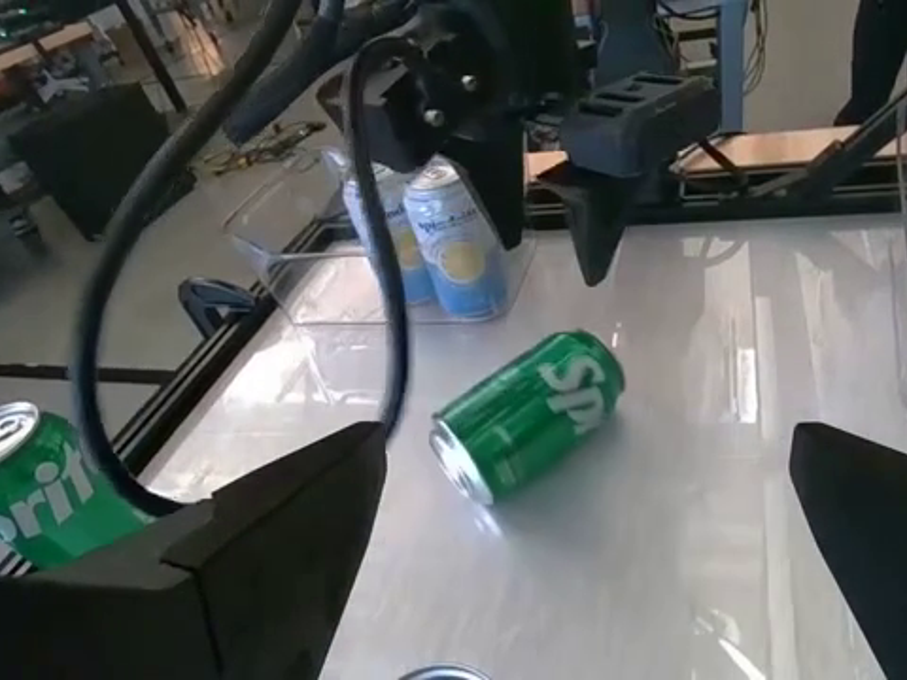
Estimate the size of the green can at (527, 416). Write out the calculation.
Actual size ≈ 12.5 cm
Opposite edges: (445, 472), (615, 358)
Size in pixels = sqrt((615 - 445)^2 + (472 - 358)^2) = 205 px
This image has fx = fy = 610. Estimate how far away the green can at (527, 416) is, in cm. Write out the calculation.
Distance = focal length * actual size / size in pixels = 610 * 12.5 / 205 = 37.2 cm
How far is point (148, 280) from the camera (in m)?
2.848
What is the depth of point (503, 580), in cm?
34.6
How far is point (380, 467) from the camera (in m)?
0.106
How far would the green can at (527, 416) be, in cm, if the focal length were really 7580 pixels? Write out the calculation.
Distance = focal length * actual size / size in pixels = 7580 * 12.5 / 205 = 462.2 cm
